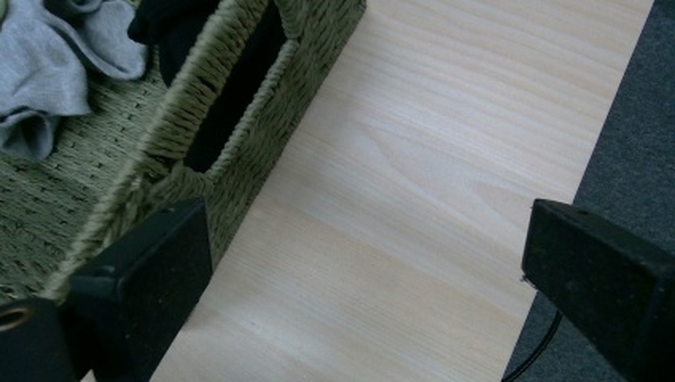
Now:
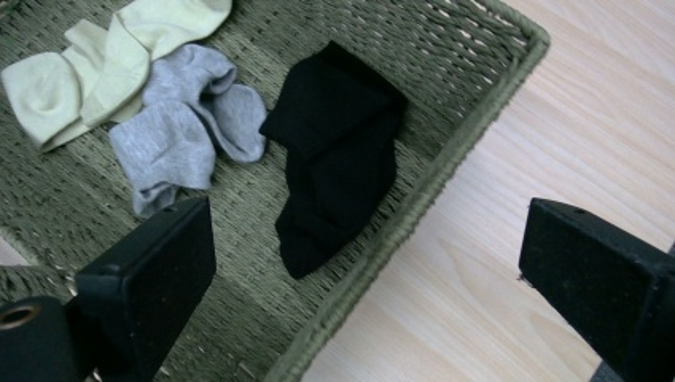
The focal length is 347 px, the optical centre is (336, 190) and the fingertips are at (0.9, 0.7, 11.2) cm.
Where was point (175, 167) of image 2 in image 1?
[43, 94]
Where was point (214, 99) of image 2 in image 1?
[83, 20]
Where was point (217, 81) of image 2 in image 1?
[82, 1]
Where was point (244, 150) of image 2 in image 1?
[124, 68]
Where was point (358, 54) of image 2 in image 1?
out of view
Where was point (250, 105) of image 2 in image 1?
[126, 22]
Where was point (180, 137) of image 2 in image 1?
[47, 63]
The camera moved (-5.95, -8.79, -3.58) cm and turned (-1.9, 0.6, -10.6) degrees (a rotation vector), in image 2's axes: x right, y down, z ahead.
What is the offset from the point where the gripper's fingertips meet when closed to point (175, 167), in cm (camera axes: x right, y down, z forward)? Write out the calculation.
In image 1: (43, 94)
Lens distortion: small
Without the rotation = (43, 94) rotated by (1.9, -0.6, 10.6) degrees = (57, 27)
Disparity in y = 27 - 167 = -140 px
Pixels from centre = 27 - 190 = -163 px
Depth = (focal length * move down - pixels from centre * move ahead) / disparity = (347 * (-8.79) - (-163) * (-3.58)) / (-140) = (-3050.13 - 583.54) / (-140) = -3633.67 / (-140) = 26.0 cm
Right of the camera = (x - centre x) * depth / focal length = (175 - 336) * 26.0 / 347 = -12.1 cm
Down from the camera = (y - centre y) * depth / focal length = (167 - 190) * 26.0 / 347 = -1.7 cm
From the fingertips = (right, down, depth) - fingertips = (-12.1, -1.7, 26.0) - (0.9, 0.7, 11.2) = (-13.0, -2.4, 14.8) cm
If I closed now, would that point be between the fingertips? no
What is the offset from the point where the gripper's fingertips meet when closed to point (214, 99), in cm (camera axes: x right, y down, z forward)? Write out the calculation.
In image 1: (83, 20)
Lens distortion: small
Without the rotation = (83, 20) rotated by (1.9, -0.6, 10.6) degrees = (110, -41)
Disparity in y = -41 - 99 = -140 px
Pixels from centre = -41 - 190 = -231 px
Depth = (focal length * move down - pixels from centre * move ahead) / disparity = (347 * (-8.79) - (-231) * (-3.58)) / (-140) = (-3050.13 - 826.98) / (-140) = -3877.11 / (-140) = 27.7 cm
Right of the camera: about -9.9 cm
Down from the camera: about -7.3 cm
From the fingertips = (right, down, depth) - fingertips = (-9.9, -7.3, 27.7) - (0.9, 0.7, 11.2) = (-10.8, -8.0, 16.5) cm
If I closed now, would that point be between the fingertips? no
